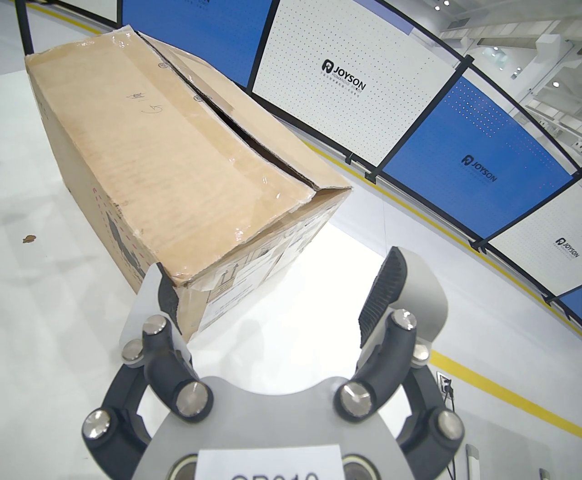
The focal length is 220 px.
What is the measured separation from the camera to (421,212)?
2306 mm

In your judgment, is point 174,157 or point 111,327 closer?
point 174,157

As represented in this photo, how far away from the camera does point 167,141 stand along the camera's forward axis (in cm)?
16.8

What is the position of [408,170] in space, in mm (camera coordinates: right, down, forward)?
(1263, -699, 2216)

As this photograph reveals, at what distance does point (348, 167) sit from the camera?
86.74 inches

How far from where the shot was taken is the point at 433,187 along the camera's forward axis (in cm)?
225.2

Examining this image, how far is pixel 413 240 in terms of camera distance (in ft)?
6.316

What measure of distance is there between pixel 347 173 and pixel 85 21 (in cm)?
315.4

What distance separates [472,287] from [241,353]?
7.809ft

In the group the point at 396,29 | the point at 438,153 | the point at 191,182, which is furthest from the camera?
the point at 438,153

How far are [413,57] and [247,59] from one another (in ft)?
4.695

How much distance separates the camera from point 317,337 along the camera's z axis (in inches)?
12.53

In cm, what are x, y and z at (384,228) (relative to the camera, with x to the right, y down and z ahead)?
(83.3, -7.8, 184.2)

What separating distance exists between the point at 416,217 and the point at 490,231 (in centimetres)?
101.5

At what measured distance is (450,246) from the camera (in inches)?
84.83

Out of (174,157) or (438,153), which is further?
(438,153)

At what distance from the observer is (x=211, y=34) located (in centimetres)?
189.6

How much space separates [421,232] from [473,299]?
699 millimetres

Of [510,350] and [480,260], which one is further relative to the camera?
[480,260]

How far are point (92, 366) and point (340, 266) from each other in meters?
0.371

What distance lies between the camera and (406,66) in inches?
66.26

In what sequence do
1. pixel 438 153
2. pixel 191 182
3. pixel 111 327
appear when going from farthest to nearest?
1. pixel 438 153
2. pixel 111 327
3. pixel 191 182

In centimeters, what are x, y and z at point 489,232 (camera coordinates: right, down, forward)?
(233.0, -7.1, 239.7)
